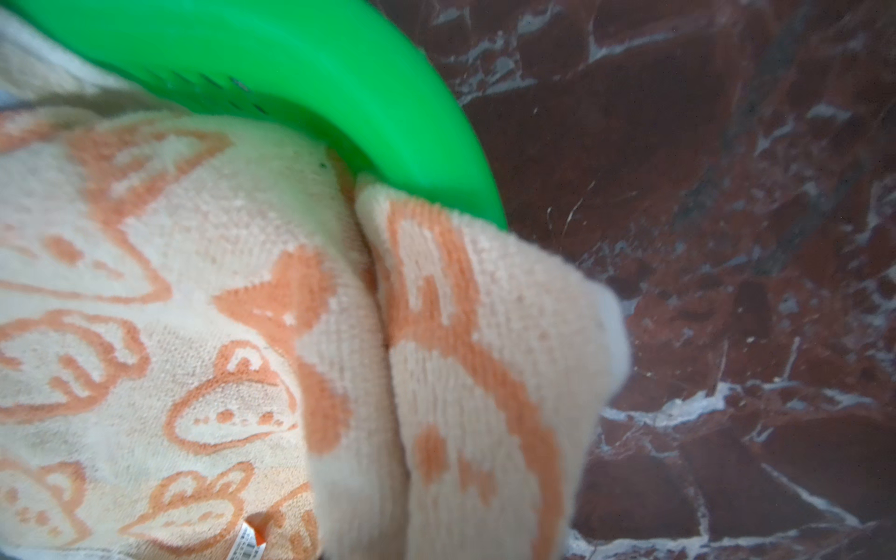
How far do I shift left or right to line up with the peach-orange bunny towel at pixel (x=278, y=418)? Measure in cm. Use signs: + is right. -6.5
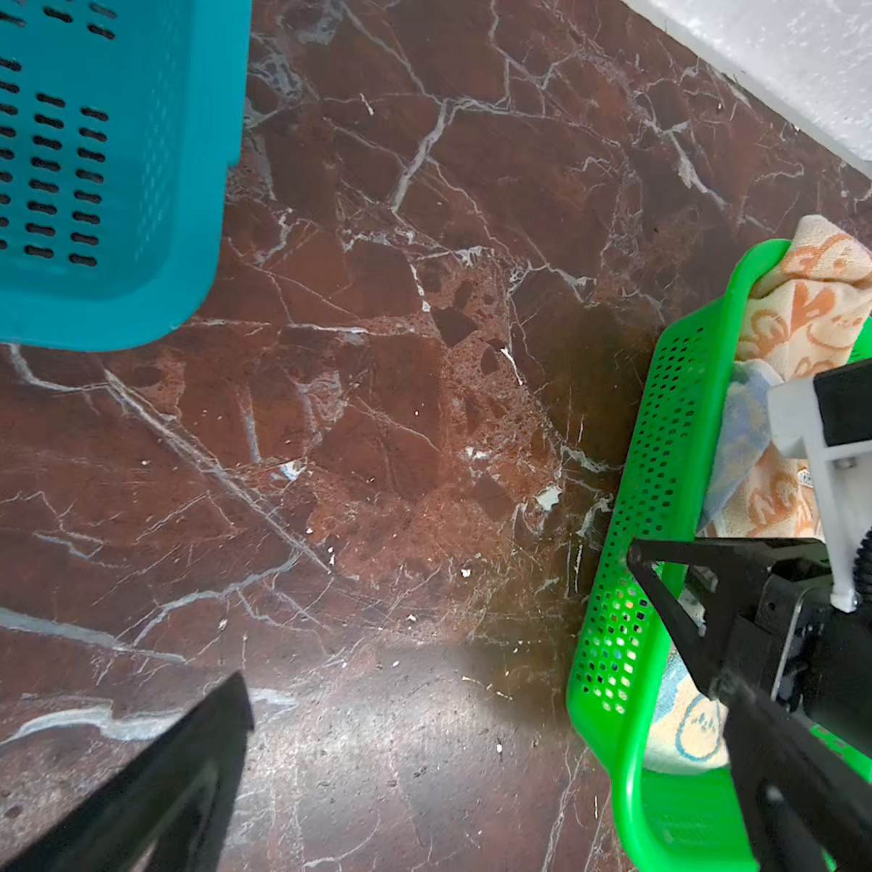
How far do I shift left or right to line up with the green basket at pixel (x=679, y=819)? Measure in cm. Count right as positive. 12.3
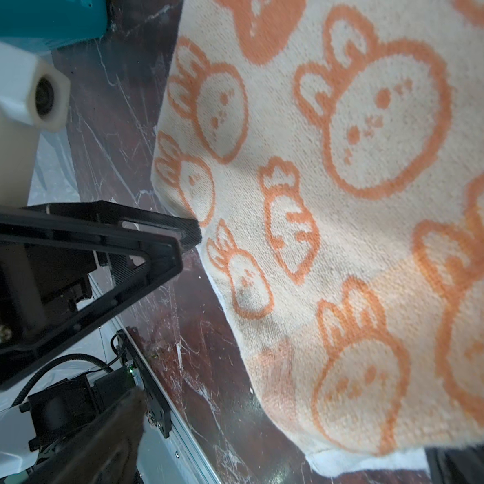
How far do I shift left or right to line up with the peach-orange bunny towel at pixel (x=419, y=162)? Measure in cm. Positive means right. 4.8
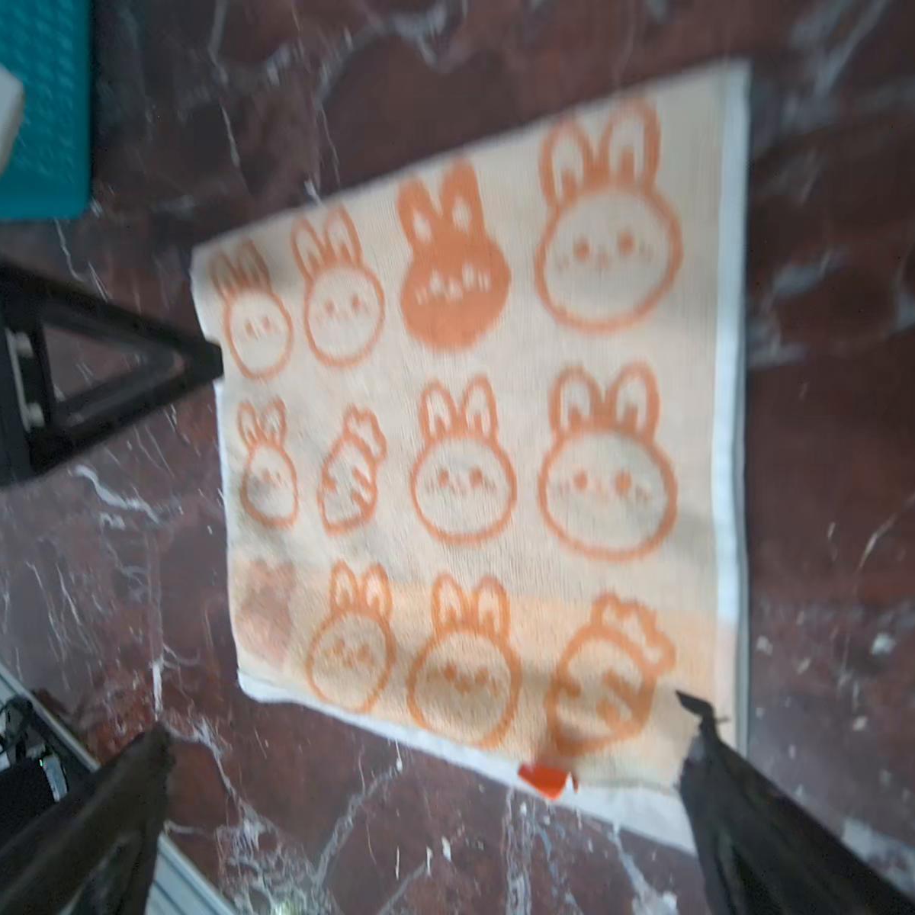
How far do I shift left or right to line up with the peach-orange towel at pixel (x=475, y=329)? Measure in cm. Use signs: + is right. 2.6
